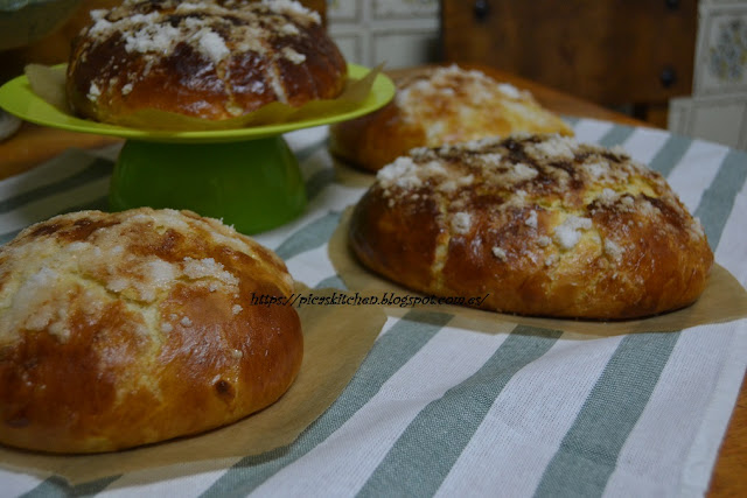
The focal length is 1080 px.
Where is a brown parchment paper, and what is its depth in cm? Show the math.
Location: (175, 120)
Edge pixels: (32, 89), (354, 106)
Span in the image = √((354 - 32)² + (106 - 89)²) = 322 px
Real span ≈ 19.7 cm
Distance from the camera = focal length · real span / span in the image = 1080 · 19.7 / 322 = 66.1 cm
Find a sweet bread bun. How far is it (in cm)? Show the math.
Location: (535, 230)
Edge pixels: (356, 209), (710, 251)
Span in the image = √((710 - 356)² + (251 - 209)²) = 356 px
Real span ≈ 20.1 cm
Distance from the camera = focal length · real span / span in the image = 1080 · 20.1 / 356 = 61.0 cm
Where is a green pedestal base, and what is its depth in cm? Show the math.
Location: (213, 181)
Edge pixels: (114, 174), (304, 188)
Span in the image = √((304 - 114)² + (188 - 174)²) = 191 px
Real span ≈ 11.9 cm
Distance from the camera = focal length · real span / span in the image = 1080 · 11.9 / 191 = 67.3 cm
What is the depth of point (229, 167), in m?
0.68
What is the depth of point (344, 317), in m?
0.59
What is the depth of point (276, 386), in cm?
52.7
